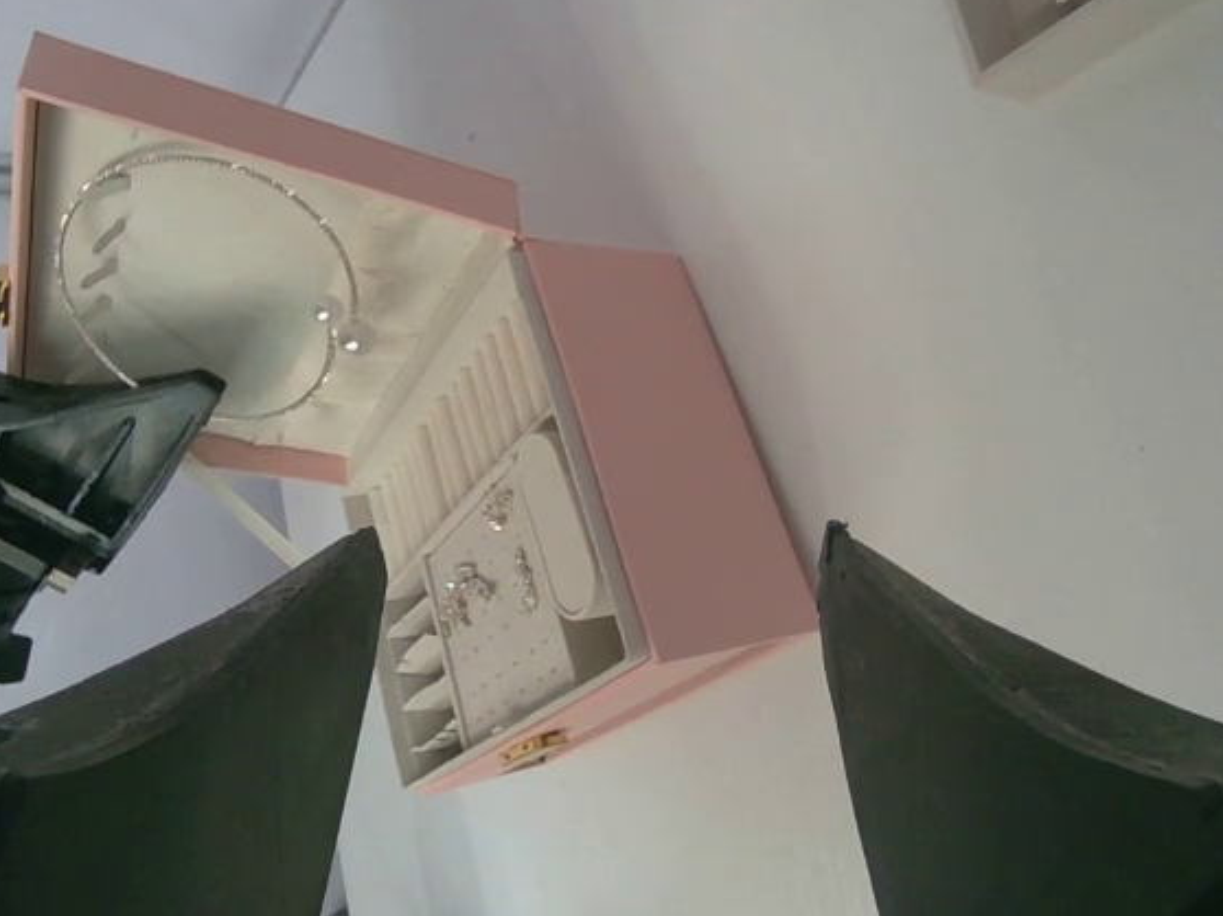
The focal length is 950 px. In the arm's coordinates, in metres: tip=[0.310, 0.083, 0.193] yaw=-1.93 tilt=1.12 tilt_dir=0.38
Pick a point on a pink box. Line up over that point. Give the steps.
Pink box: pixel (527, 432)
Going straight down, the gripper lands at: (1144, 440)
Gap right in the picture ≈ -0.207 m
Gap up in the picture ≈ -0.017 m
Picture right, in the arm's axes = (cos(yaw), sin(yaw)) = (cos(-1.93), sin(-1.93)) = (-0.352, -0.936)
Picture up, in the arm's axes = (-sin(yaw), cos(yaw)) = (0.936, -0.352)
Move = gap right * picture right + gap up * picture up = -0.207 * (-0.352, -0.936) + (-0.017) * (0.936, -0.352) = (0.057, 0.200) m
Target = tip + move = (0.310, 0.083) + (0.057, 0.200) = (0.367, 0.283) m
Distance to move = sqrt(0.057^2 + 0.200^2) = 0.208 m
Already lined up (within 0.02 m)? 0.208 >= 0.02, so no
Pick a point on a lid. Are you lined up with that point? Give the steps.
Lid: pixel (248, 244)
Going straight down, the gripper lands at: (1144, 440)
Gap right in the picture ≈ -0.277 m
Gap up in the picture ≈ 0.058 m
Picture right, in the arm's axes = (cos(yaw), sin(yaw)) = (cos(-1.93), sin(-1.93)) = (-0.352, -0.936)
Picture up, in the arm's axes = (-sin(yaw), cos(yaw)) = (0.936, -0.352)
Move = gap right * picture right + gap up * picture up = -0.277 * (-0.352, -0.936) + 0.058 * (0.936, -0.352) = (0.152, 0.239) m
Target = tip + move = (0.310, 0.083) + (0.152, 0.239) = (0.462, 0.322) m
Distance to move = sqrt(0.152^2 + 0.239^2) = 0.283 m
Lined up (within 0.02 m)? 0.283 >= 0.02, so no
